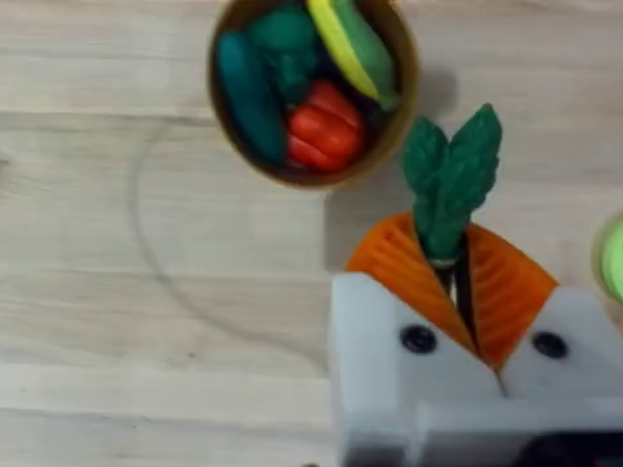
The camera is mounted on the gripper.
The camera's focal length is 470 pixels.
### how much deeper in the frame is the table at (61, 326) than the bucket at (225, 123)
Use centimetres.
about 10.5 centimetres

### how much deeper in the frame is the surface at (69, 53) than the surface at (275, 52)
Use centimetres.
about 9.3 centimetres

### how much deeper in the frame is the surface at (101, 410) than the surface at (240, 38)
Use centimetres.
about 9.2 centimetres

